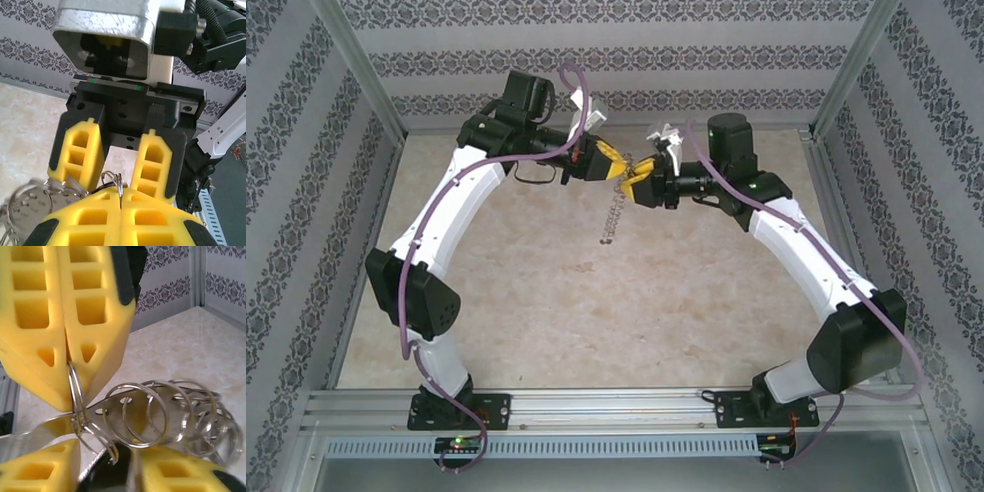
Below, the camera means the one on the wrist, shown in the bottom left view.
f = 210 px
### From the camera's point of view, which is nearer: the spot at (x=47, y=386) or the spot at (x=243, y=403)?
The spot at (x=47, y=386)

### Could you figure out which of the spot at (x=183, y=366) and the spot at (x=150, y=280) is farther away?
The spot at (x=150, y=280)

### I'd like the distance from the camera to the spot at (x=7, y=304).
60 millimeters

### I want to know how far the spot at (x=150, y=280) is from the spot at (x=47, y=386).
746 millimeters

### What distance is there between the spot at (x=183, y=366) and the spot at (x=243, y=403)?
173 millimeters

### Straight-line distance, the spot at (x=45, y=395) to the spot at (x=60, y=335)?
21 millimeters

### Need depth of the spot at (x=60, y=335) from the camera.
62 millimeters

